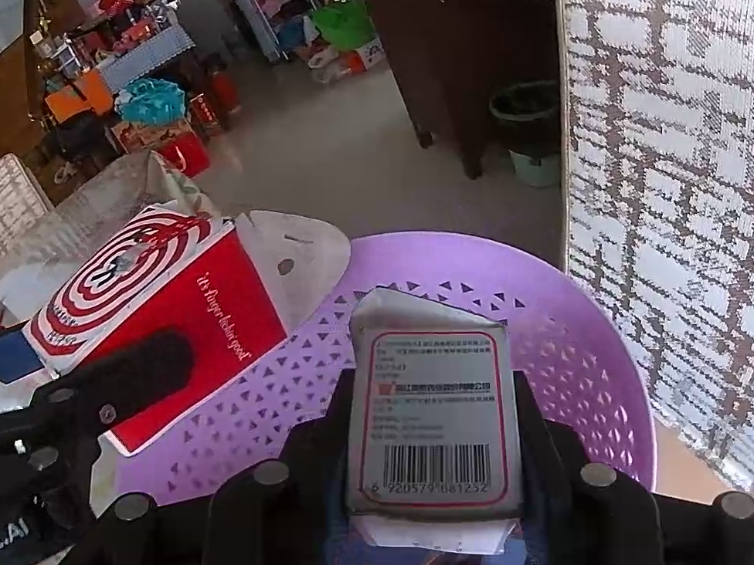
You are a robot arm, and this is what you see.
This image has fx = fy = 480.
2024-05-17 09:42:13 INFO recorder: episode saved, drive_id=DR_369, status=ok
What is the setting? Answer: A cluttered indoor room
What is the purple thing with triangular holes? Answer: It is a plastic basket.
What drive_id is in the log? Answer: DR_369
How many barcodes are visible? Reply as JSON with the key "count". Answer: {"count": 1}
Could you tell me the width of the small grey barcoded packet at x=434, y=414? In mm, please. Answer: 35
